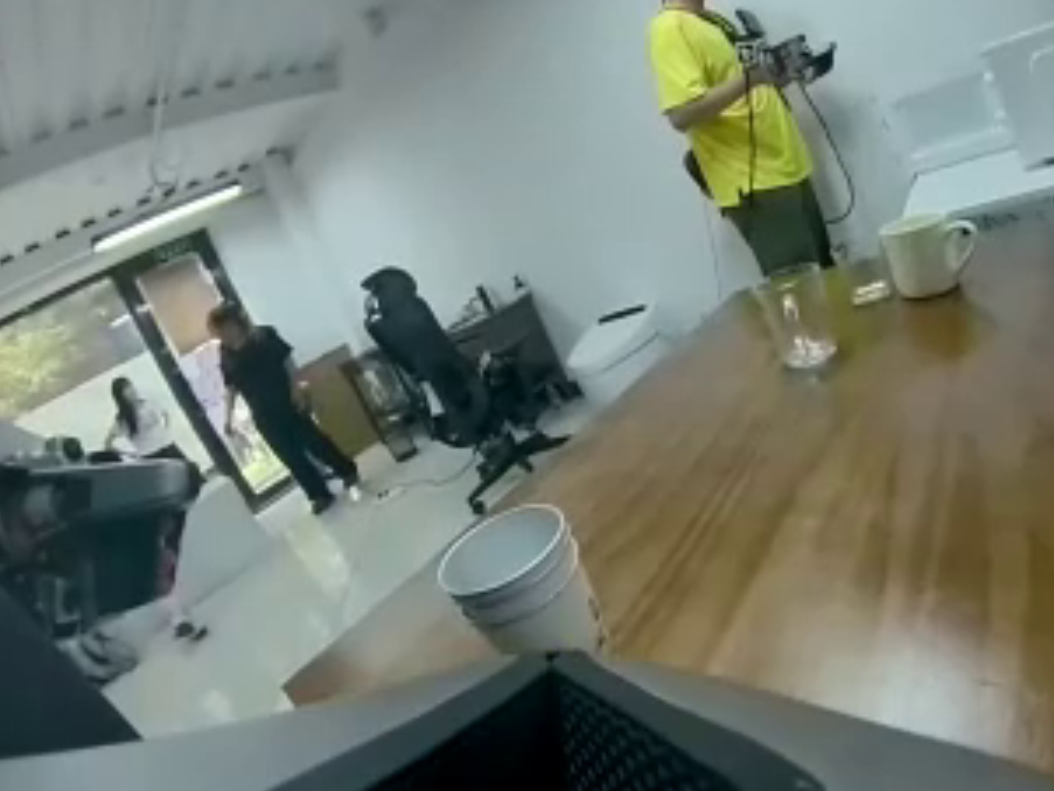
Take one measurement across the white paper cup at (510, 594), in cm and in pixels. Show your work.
Real span ≈ 6.6 cm
Edge pixels: (459, 612), (585, 570)
Span in the image = √((585 - 459)² + (612 - 570)²) = 133 px
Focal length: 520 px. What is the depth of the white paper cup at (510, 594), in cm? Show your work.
Depth = focal length · real span / span in the image = 520 · 6.6 / 133 = 25.8 cm
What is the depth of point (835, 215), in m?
1.93
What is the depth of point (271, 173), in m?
4.39
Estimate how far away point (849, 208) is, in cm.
188.2
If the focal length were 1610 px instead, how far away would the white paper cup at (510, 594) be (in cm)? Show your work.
Depth = focal length · real span / span in the image = 1610 · 6.6 / 133 = 79.9 cm
